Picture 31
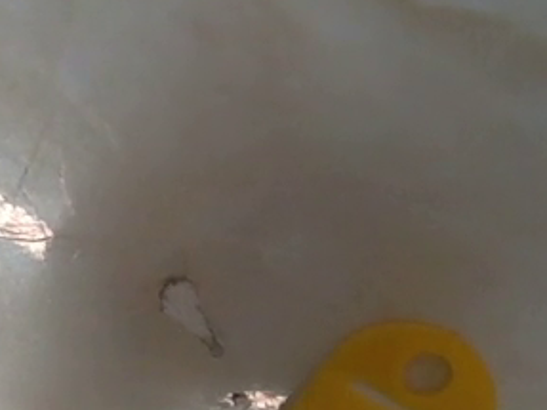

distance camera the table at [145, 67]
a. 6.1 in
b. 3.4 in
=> b.
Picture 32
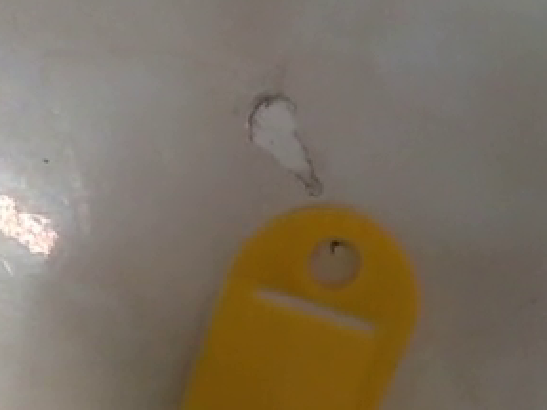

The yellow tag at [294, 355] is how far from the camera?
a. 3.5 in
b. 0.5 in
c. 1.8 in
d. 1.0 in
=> a.
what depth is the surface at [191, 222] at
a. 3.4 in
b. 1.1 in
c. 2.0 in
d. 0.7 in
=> a.
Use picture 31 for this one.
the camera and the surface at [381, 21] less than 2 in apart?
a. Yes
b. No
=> b.
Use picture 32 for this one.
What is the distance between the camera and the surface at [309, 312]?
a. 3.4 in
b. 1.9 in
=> a.
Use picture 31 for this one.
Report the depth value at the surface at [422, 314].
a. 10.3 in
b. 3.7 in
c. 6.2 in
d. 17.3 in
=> b.
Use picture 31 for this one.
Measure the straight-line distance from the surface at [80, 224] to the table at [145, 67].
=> 0.8 in
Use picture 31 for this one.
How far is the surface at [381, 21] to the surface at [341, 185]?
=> 0.7 in
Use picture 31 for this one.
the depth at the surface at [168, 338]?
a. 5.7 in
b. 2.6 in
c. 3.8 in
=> c.
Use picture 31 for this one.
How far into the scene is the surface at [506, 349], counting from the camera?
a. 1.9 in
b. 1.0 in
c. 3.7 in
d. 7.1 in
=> c.
